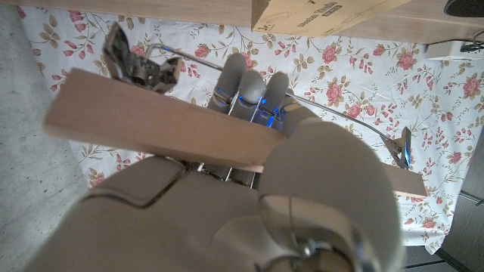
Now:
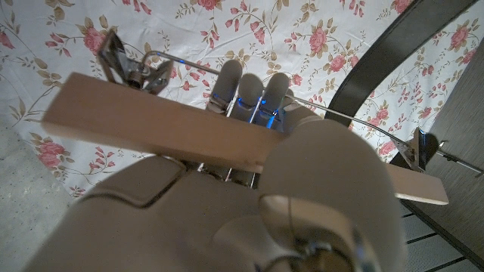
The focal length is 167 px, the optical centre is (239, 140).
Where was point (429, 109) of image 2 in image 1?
[459, 153]
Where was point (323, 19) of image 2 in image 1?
[337, 76]
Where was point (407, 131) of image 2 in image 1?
[441, 176]
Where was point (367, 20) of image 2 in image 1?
[376, 76]
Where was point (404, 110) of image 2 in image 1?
[432, 155]
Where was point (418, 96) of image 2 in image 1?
[443, 140]
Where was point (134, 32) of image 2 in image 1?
[185, 90]
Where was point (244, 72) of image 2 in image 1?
hidden
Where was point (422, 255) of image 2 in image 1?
out of view
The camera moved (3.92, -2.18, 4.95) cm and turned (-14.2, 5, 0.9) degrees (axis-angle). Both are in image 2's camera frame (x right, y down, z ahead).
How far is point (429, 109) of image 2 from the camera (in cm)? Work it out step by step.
Match in image 1: (459, 153)
Lens distortion: small
Without the rotation = (459, 153) rotated by (14.2, -5, -0.9) degrees = (426, 109)
Parallax in x = 426 - 429 = -3 px, too small to triangulate
Depth: about 73.7 cm
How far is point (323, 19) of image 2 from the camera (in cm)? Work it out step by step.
Match in image 1: (337, 76)
Lens distortion: small, but non-square pixels can throw off triangulation
Depth: about 48.1 cm
